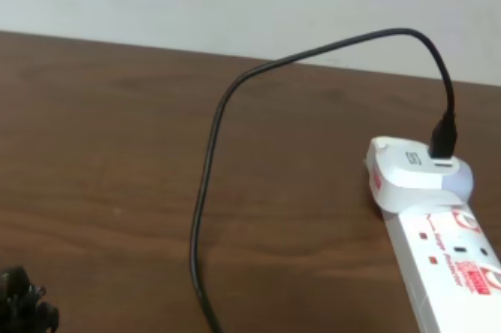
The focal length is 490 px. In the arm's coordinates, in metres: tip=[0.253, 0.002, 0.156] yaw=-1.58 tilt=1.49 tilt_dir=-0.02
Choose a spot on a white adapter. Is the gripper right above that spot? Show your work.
White adapter: at (416, 170)
Spot straight below the gripper: below the picture
Offset right in the picture ≈ 0.114 m
Offset up in the picture ≈ 0.220 m
Picture right, in the arm's axes = (cos(yaw), sin(yaw)) = (cos(-1.58), sin(-1.58)) = (-0.009, -1.000)
Picture up, in the arm's axes = (-sin(yaw), cos(yaw)) = (1.000, -0.009)
Move = offset right × picture right + offset up × picture up = 0.114 × (-0.009, -1.000) + 0.220 × (1.000, -0.009) = (0.219, -0.116) m
Target = tip + move = (0.253, 0.002) + (0.219, -0.116) = (0.472, -0.114) m
Length of the move = √(0.219² + (-0.116)²) = 0.248 m
Lined up (within 0.02 m)? 0.248 ≥ 0.02, so no
